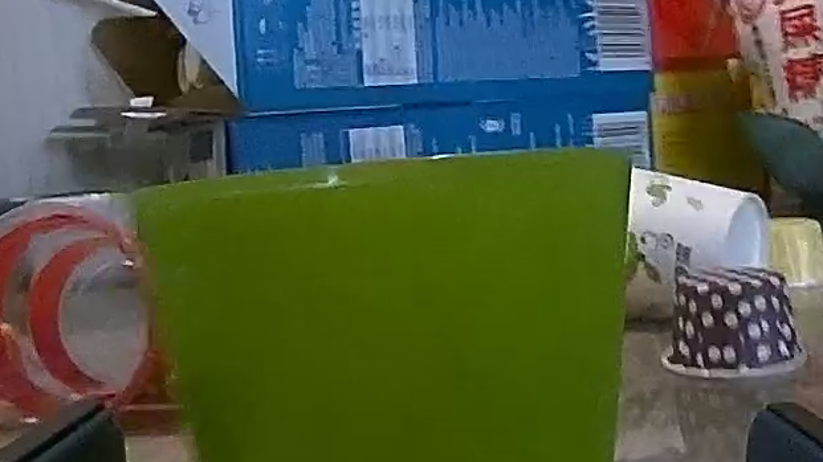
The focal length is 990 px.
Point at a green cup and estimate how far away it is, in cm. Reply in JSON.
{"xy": [392, 343], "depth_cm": 11.4}
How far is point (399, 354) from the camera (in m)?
0.11
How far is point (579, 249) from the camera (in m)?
0.12
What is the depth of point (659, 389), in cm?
29.6
